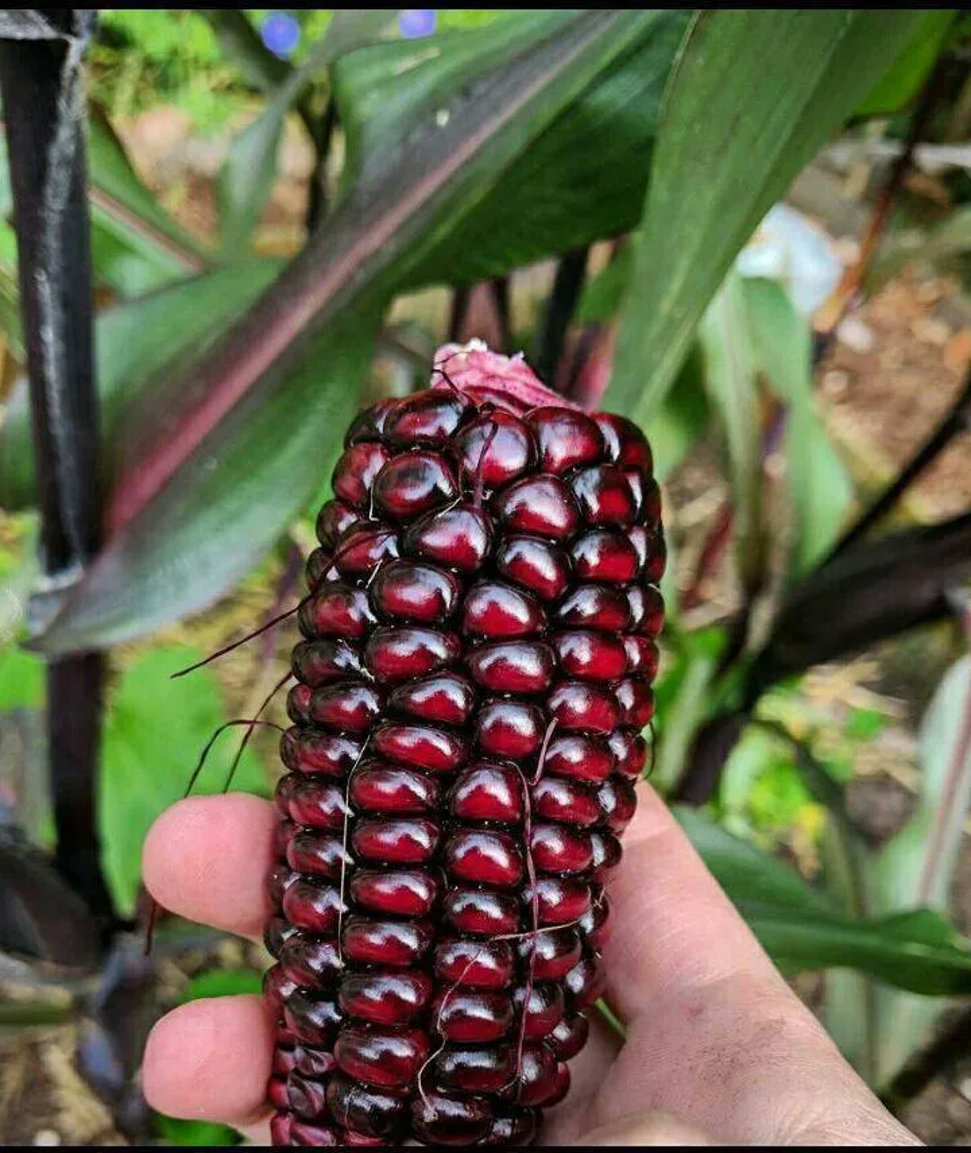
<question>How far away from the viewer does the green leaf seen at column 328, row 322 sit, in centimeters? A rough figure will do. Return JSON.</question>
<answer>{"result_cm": 29}</answer>
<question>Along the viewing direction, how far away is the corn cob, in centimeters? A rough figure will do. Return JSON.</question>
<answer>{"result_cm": 24}</answer>
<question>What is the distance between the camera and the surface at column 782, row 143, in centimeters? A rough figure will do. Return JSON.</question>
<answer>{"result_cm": 25}</answer>
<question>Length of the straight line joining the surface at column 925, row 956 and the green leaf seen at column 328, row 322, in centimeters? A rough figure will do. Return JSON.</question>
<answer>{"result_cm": 14}</answer>
